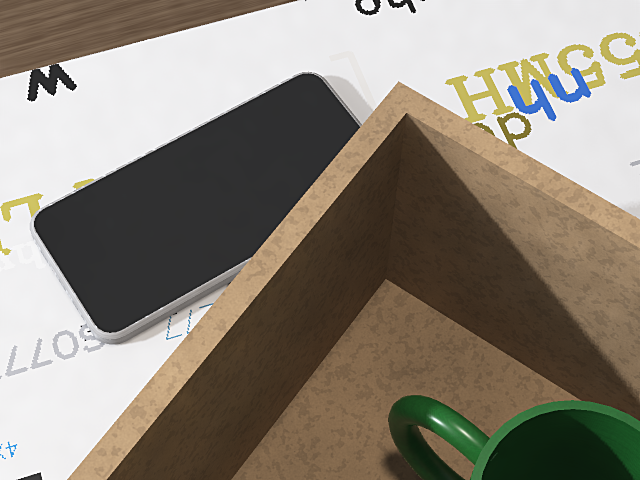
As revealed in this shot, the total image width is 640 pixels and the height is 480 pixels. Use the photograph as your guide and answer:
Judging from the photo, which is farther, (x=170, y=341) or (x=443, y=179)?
(x=170, y=341)

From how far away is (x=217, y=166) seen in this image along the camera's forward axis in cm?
55.0

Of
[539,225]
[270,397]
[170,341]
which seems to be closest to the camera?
[539,225]

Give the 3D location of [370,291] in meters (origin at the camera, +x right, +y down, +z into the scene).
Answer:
(0.020, 0.020, 0.520)

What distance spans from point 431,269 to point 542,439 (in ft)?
0.29

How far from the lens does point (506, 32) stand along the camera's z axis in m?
0.60

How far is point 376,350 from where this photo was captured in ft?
1.69

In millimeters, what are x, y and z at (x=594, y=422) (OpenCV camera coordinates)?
(88, 58, 424)

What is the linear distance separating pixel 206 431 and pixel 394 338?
0.12 m

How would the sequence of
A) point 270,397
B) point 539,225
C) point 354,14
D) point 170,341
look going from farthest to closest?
point 354,14, point 170,341, point 270,397, point 539,225

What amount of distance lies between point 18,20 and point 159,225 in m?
1.30

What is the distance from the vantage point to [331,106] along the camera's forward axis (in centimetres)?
56.5

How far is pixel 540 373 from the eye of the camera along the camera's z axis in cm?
51.1

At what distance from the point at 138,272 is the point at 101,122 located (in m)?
0.08

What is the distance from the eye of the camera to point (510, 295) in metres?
0.48

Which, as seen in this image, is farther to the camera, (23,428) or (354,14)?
(354,14)

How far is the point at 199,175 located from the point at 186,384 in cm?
17.8

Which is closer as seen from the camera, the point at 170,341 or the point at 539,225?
the point at 539,225

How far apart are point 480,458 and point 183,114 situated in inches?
9.07

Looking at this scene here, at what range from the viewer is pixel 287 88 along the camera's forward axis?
56.9 cm

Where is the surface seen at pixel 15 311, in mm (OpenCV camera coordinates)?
(-120, 28, 525)

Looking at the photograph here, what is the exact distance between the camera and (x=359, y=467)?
49.3cm

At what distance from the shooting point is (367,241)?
475 millimetres
